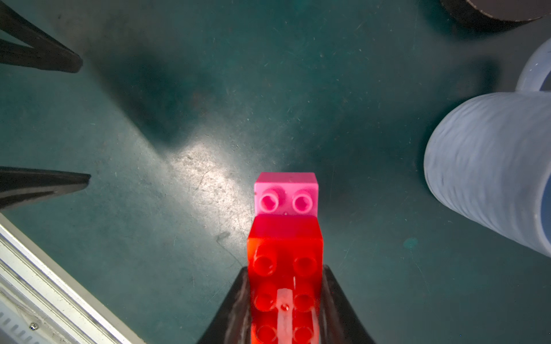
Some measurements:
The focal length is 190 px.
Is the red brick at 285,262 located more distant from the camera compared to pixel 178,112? no
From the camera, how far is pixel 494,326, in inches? Roughly 8.2 inches from the viewpoint.
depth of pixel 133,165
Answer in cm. 19.2 centimetres.
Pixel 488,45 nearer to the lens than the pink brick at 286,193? no
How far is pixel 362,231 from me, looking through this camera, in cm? Approximately 19.2 centimetres.
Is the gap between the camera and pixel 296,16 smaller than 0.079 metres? no
